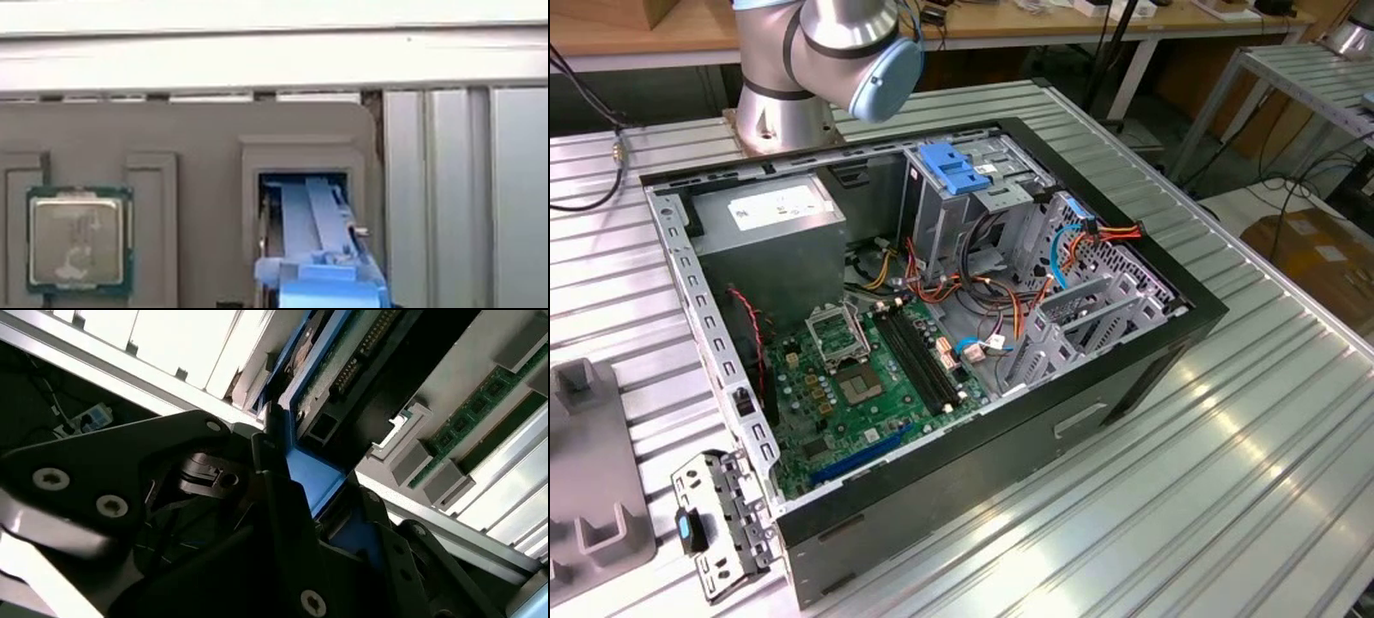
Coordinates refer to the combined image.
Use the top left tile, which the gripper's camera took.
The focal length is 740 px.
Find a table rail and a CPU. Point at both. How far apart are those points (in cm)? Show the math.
Table rail: at (276, 43), depth ≈ 28.0 cm
CPU: at (75, 239), depth ≈ 25.9 cm
Offset across the image ≈ 9.9 cm
Depth offset = 28.0 − 25.9 = 2.1 cm
Total distance = √(offset across the image² + depth offset²) = √(9.9² + 2.1²) = 10.1 cm
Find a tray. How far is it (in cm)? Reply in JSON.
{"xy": [204, 155], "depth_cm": 27.1}
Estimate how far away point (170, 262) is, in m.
0.262
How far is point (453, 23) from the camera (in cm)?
28.0
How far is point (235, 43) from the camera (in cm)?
28.0
